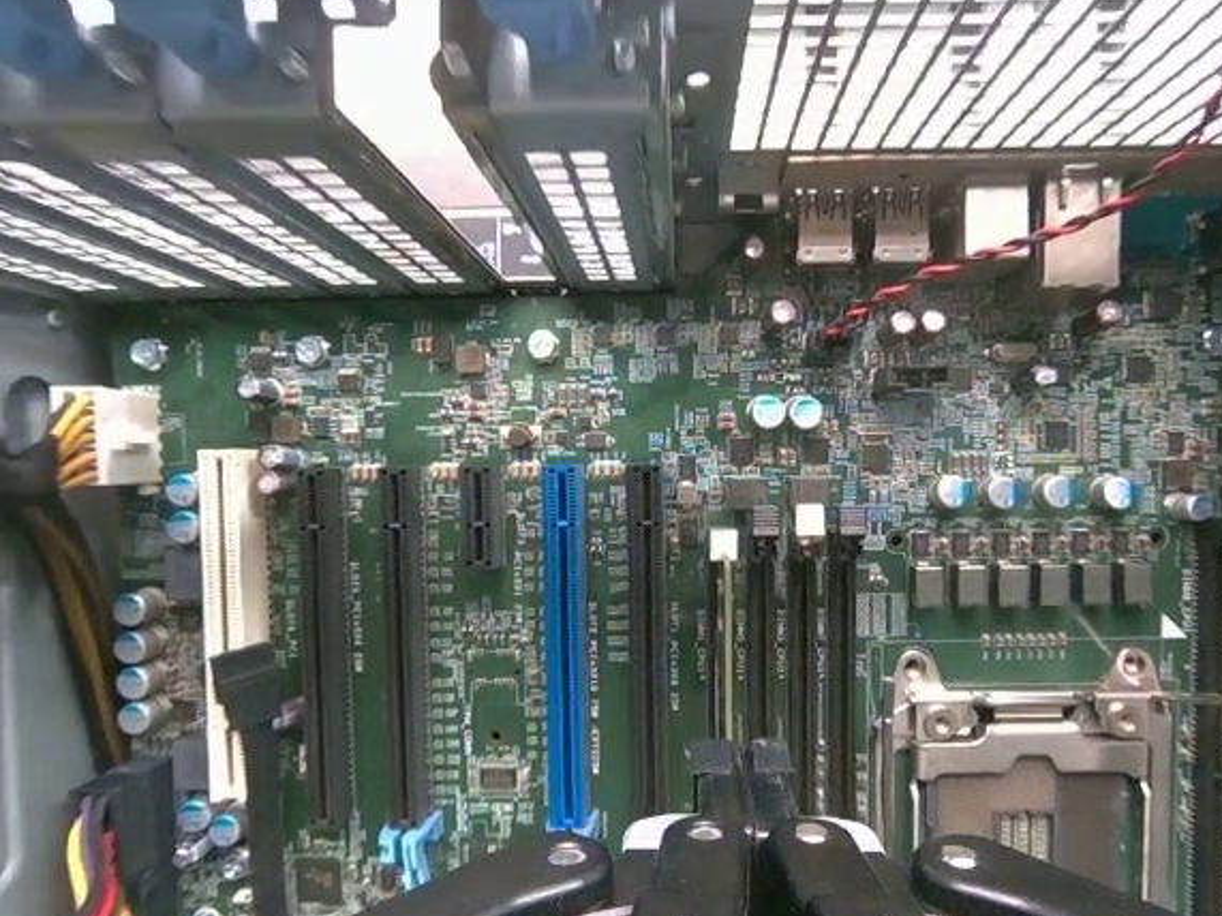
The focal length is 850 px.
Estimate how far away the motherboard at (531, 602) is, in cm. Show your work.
Real size ~ 27.2 cm
Endpoints: (121, 621), (1199, 573)
Apparent size = sqrt((1199 - 121)**2 + (621 - 573)**2) = 1079 px
Depth = focal length * real size / apparent size = 850 * 27.2 / 1079 = 21.4 cm
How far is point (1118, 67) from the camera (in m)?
0.138
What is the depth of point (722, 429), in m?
0.212
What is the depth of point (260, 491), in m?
0.202
